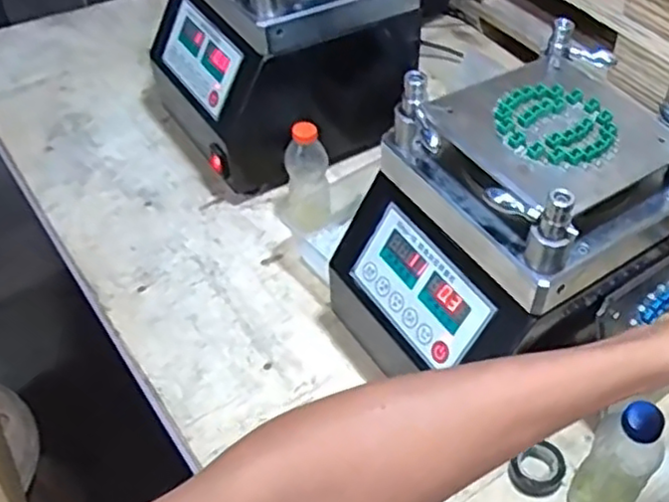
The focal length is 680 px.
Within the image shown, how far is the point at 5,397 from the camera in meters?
1.229

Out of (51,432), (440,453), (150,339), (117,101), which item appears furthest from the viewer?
(51,432)

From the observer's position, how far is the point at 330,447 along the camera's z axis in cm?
32.4

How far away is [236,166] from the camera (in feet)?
2.915

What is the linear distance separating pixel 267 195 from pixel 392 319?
341 mm

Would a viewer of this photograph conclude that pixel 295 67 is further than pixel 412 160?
Yes

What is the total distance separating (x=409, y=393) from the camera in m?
0.349

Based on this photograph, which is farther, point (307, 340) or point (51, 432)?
point (51, 432)

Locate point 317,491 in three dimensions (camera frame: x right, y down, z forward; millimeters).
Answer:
(-7, 112, 315)

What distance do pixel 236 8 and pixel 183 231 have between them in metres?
0.269

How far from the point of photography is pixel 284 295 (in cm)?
81.5

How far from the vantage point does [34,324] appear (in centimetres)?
171.9

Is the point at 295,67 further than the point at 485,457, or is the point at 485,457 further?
the point at 295,67

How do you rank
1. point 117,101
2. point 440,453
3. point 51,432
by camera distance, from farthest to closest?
point 51,432, point 117,101, point 440,453

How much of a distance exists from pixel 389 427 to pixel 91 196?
2.330 feet

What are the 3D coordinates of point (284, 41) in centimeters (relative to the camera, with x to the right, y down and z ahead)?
(-5.1, -23.2, 78.6)

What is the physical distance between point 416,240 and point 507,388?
0.273 metres

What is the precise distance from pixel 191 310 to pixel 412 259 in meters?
0.298

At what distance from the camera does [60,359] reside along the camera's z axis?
5.712ft

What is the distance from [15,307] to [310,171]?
3.712 feet

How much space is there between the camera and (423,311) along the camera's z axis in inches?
23.76

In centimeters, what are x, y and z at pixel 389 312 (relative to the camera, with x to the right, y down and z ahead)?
(5.2, 5.8, 62.9)

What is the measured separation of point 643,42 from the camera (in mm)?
1039
